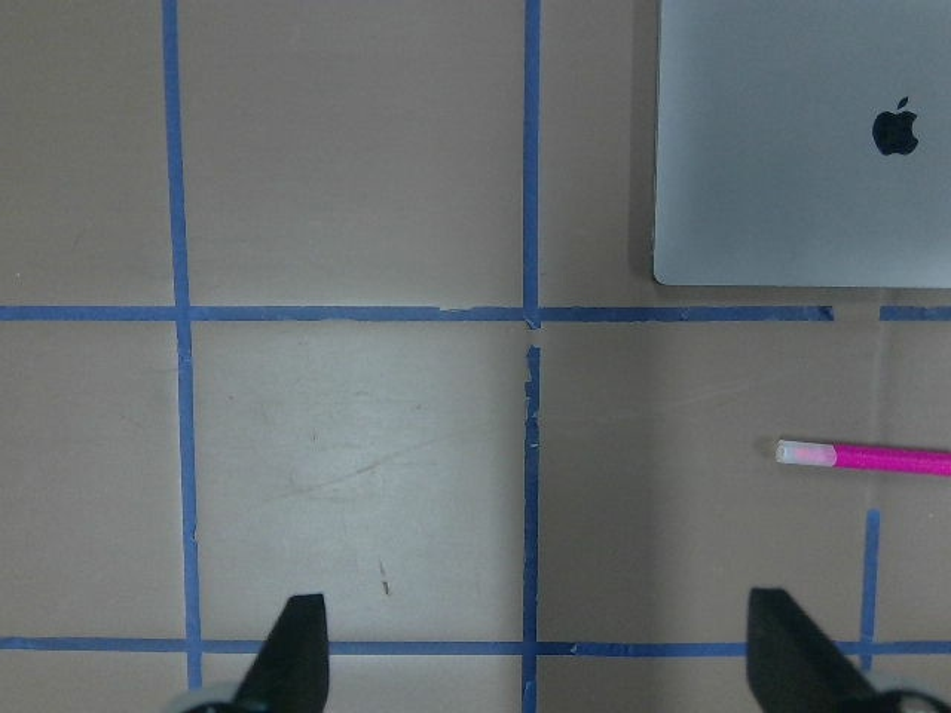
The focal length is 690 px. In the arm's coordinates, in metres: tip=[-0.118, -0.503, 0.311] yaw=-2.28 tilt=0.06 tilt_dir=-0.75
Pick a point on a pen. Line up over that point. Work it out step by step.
Pen: pixel (870, 458)
Spot straight below the gripper: (500, 419)
Gap right in the image ~ 0.252 m
Gap up in the image ~ -0.031 m
Image right, in the arm's axes = (cos(yaw), sin(yaw)) = (cos(-2.28), sin(-2.28)) = (-0.651, -0.759)
Image up, in the arm's axes = (-sin(yaw), cos(yaw)) = (0.759, -0.651)
Move = gap right * image right + gap up * image up = 0.252 * (-0.651, -0.759) + (-0.031) * (0.759, -0.651) = (-0.188, -0.171) m
Target = tip + move = (-0.118, -0.503) + (-0.188, -0.171) = (-0.306, -0.674) m
Distance to move = sqrt((-0.188)**2 + (-0.171)**2) = 0.254 m
Lined up before moving (within 0.02 m)? 0.254 >= 0.02, so no
